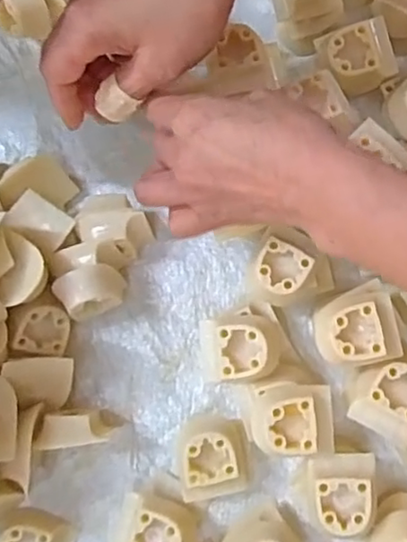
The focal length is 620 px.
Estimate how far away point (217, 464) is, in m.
0.358
